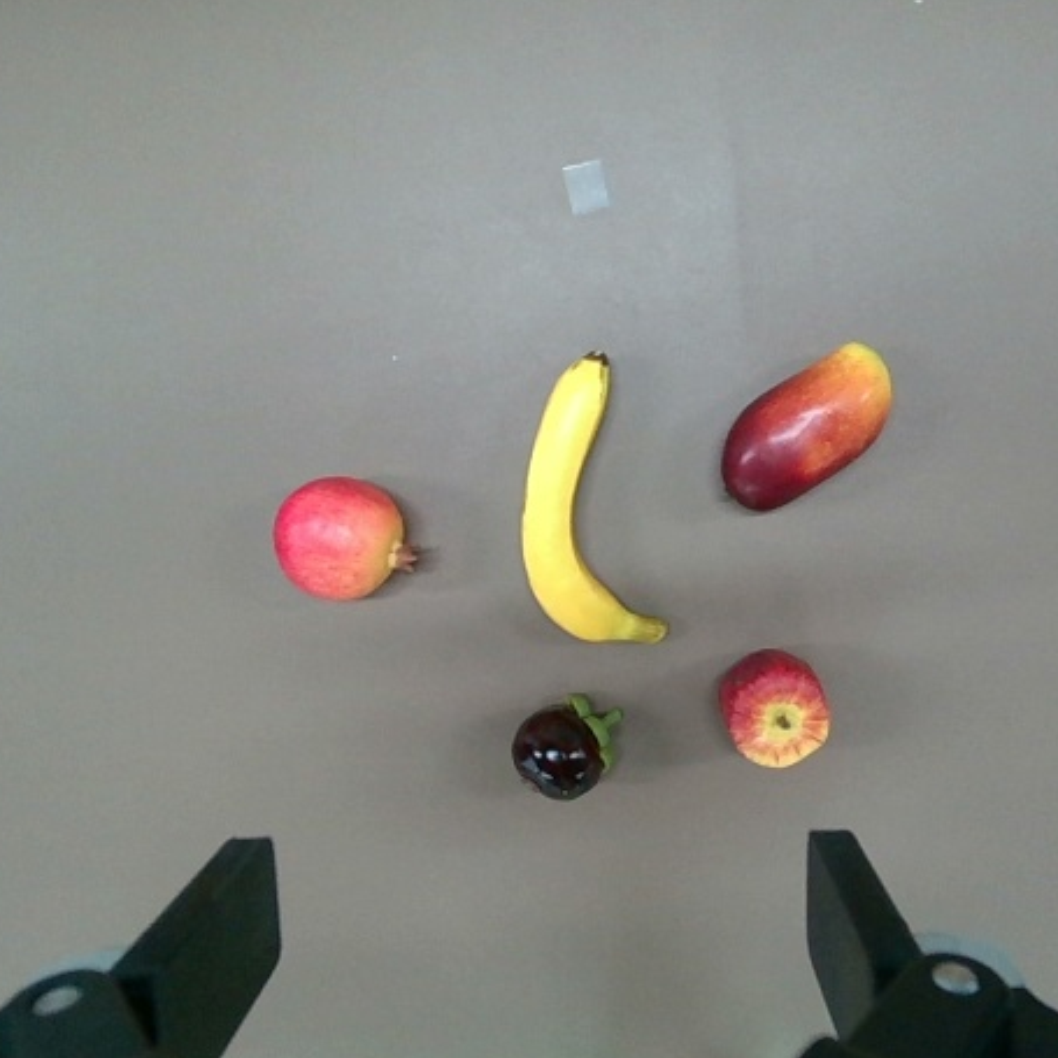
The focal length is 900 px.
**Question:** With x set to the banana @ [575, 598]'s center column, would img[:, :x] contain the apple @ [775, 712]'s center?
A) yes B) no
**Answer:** B

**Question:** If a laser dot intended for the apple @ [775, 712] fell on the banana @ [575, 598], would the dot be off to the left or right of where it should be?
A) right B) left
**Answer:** B

